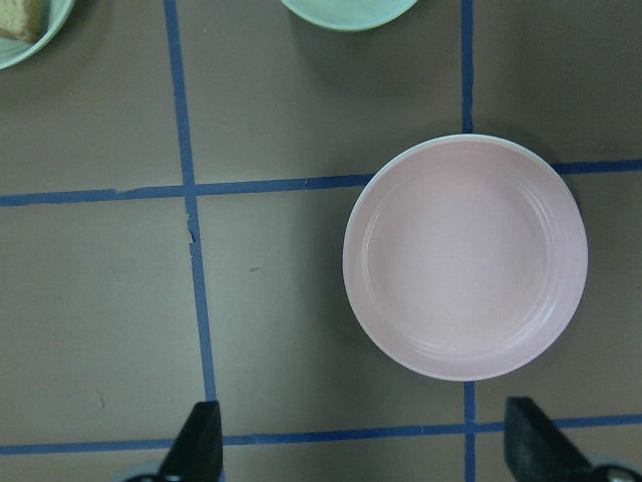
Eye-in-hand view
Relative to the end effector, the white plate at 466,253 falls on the right.
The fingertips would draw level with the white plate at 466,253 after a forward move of twenty-five centimetres.
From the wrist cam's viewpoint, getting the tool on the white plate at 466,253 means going up.
